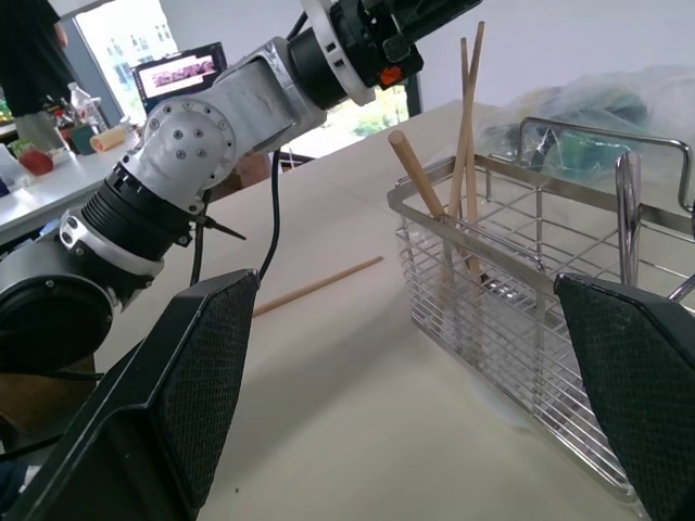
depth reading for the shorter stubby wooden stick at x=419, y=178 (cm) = 20.0
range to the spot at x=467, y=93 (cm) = 25.0
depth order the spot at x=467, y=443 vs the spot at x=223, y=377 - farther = spot at x=467, y=443
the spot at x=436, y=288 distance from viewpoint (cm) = 31.3
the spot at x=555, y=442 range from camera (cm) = 27.3
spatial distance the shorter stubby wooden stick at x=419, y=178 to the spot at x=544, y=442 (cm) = 20.2
